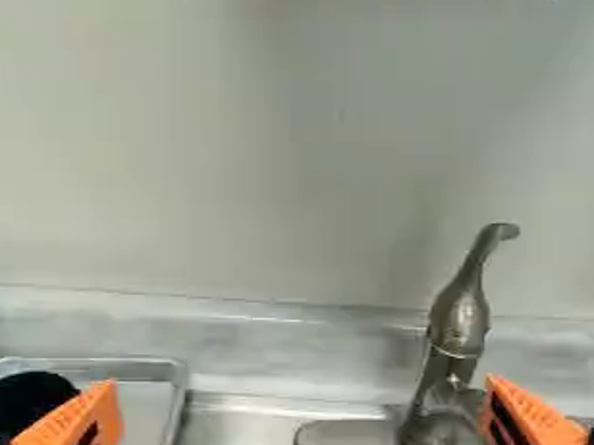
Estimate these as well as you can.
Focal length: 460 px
Operator: what is distance of the spot at pixel (x=342, y=289) to the camera
I need it in cm.
Robot: about 48.2cm
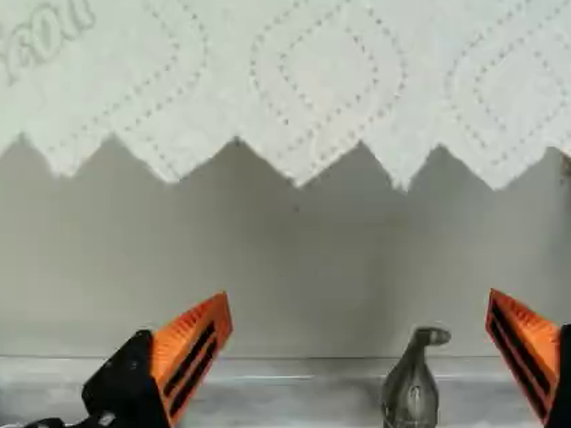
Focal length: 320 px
Operator: what is distance of the paper towel at pixel (x=356, y=37) to the camera
I need it in cm.
Robot: about 6.6cm
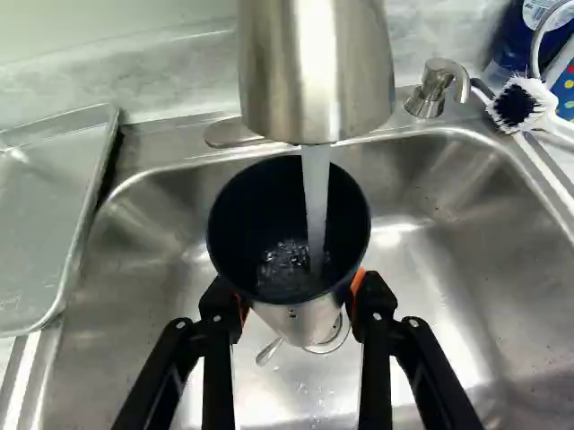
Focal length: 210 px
Operator: what is distance of the sink at pixel (x=457, y=242) to the camera
I need it in cm.
Robot: about 33.2cm
